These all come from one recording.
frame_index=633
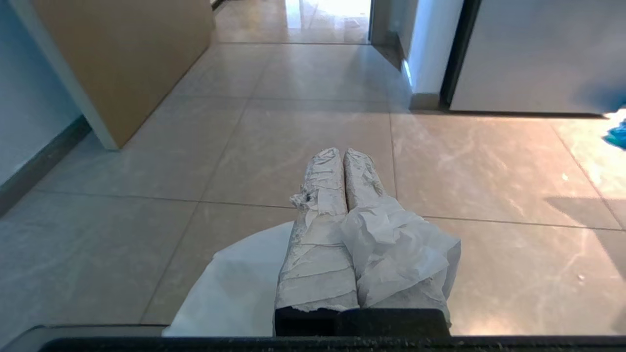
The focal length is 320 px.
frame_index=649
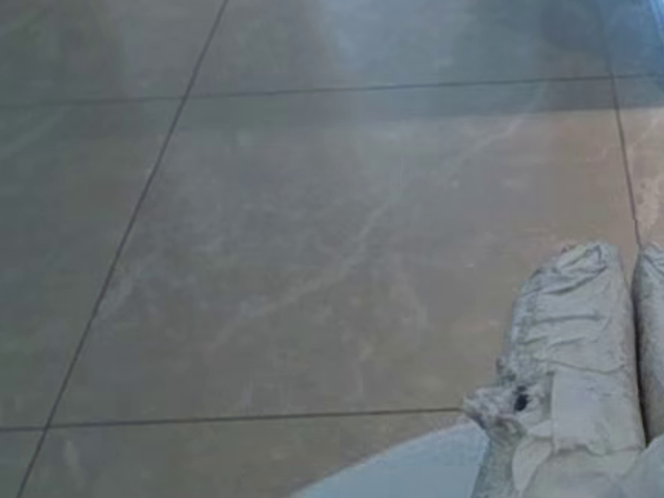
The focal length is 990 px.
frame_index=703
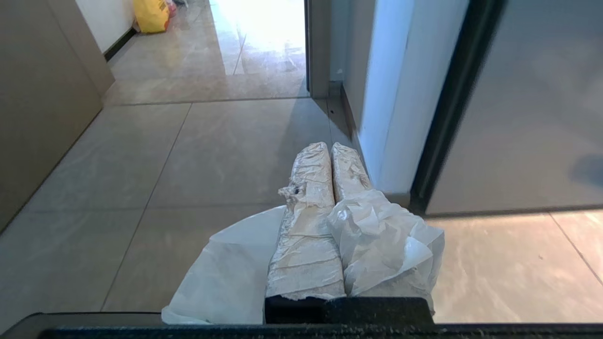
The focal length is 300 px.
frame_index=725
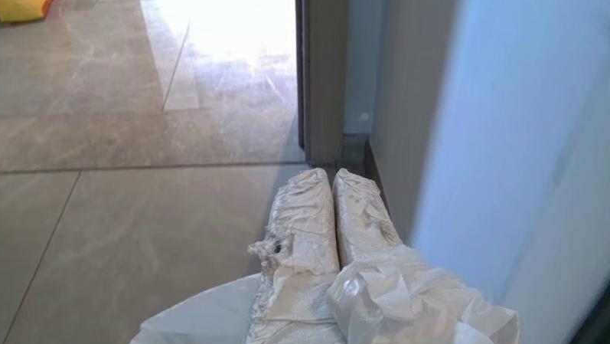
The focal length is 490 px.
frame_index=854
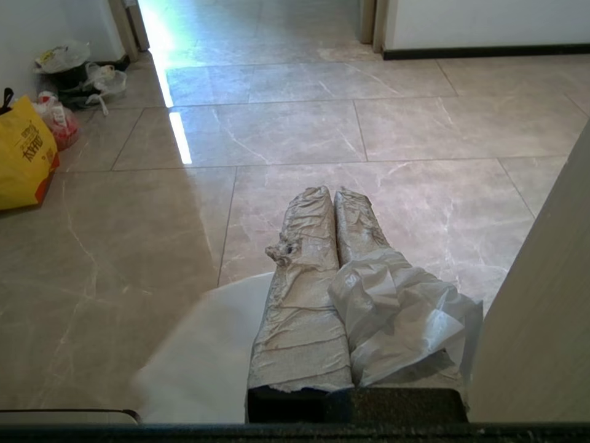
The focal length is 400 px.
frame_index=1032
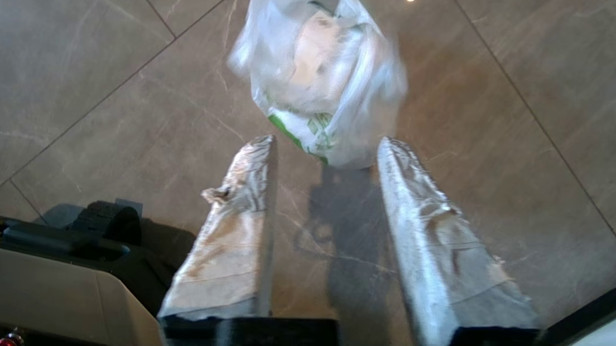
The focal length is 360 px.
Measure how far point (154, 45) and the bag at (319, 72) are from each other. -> About 0.36 m.
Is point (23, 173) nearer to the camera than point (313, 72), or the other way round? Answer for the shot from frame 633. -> It looks like point (23, 173) is nearer.
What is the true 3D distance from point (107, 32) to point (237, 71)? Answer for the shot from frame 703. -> That's roughly 0.88 m.
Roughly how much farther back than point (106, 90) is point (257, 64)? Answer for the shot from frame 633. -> 0.57 m.
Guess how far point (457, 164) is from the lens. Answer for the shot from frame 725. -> The depth is 0.60 m.
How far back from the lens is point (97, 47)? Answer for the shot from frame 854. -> The depth is 1.78 m.
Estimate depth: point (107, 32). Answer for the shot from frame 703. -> I'd say 1.79 m.
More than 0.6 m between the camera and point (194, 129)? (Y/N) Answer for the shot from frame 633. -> Y.
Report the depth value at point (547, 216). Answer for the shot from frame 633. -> 0.91 m.
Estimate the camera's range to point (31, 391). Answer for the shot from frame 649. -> Somewhere near 1.10 m.
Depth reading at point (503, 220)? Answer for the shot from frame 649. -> I'd estimate 1.20 m.
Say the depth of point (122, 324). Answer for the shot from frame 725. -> 0.85 m from the camera.
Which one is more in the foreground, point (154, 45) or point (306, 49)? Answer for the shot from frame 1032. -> Point (306, 49) is nearer the lens.
